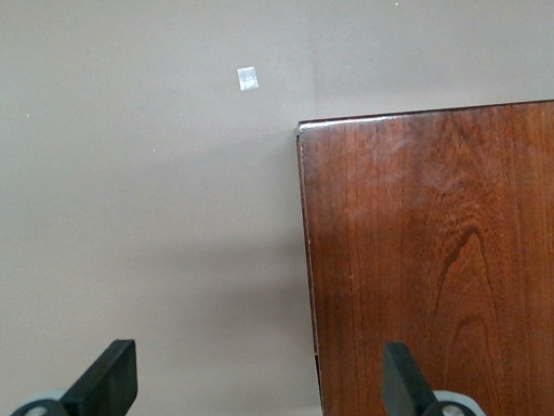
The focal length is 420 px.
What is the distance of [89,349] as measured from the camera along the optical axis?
640 millimetres

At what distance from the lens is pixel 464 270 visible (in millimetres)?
403

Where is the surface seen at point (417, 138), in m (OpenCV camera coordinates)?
(0.130, -0.065, 0.384)

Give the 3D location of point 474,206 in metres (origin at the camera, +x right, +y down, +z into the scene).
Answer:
(0.188, -0.002, 0.393)

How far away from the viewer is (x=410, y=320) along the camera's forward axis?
0.41 metres

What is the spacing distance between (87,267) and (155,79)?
289 mm

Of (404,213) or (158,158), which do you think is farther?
(158,158)

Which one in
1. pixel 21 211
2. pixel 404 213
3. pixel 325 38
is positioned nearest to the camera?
pixel 404 213

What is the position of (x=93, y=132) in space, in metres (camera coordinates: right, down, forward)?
(-0.259, -0.106, 0.593)

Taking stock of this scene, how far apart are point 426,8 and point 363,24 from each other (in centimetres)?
9.1

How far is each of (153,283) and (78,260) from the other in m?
0.11

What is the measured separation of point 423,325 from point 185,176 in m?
0.37

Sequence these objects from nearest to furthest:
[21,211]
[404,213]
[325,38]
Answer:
[404,213]
[325,38]
[21,211]

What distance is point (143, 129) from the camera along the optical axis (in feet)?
1.94

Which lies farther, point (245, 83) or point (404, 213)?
point (245, 83)

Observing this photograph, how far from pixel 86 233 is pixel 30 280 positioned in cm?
11.0

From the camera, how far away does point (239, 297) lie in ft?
2.05

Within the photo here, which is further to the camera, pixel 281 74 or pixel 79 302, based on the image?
pixel 79 302

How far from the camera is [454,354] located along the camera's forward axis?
41.6 centimetres

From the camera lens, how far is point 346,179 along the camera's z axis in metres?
0.39

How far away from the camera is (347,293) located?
1.335 feet

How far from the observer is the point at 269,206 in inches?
23.84

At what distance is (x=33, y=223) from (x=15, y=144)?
0.12m
